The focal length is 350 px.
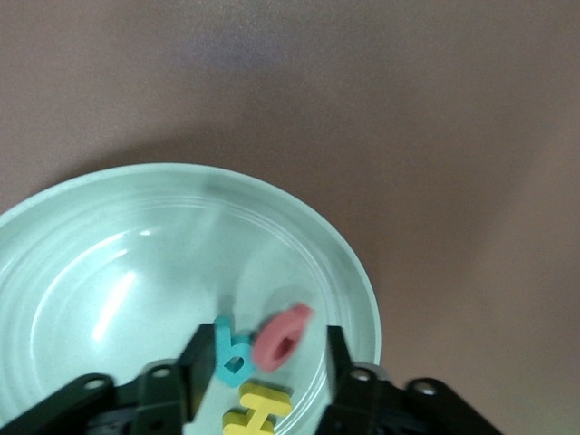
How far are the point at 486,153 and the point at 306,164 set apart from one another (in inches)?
4.20

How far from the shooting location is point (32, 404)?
0.557 ft

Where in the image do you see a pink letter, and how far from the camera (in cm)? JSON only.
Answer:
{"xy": [284, 335], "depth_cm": 17.4}

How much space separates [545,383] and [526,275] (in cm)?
9.7

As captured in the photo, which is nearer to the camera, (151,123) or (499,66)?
(151,123)

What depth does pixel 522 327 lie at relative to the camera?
0.787 ft

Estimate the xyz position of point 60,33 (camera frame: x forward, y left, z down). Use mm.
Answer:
(141, 94, -76)

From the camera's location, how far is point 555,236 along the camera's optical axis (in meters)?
0.227

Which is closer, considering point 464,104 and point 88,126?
point 88,126

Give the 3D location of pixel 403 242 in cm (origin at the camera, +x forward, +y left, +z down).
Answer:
(20.1, -6.4, 1.2)

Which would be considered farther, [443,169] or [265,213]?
[443,169]

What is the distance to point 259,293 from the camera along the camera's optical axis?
183 mm

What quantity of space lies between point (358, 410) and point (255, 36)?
0.152 metres

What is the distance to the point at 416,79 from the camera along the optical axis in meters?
0.180

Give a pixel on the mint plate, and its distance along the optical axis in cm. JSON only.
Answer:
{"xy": [109, 263], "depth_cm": 16.2}

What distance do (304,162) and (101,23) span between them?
0.344ft

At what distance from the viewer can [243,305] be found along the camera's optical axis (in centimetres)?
18.3

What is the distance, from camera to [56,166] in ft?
0.499

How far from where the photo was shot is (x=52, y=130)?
14.8 centimetres
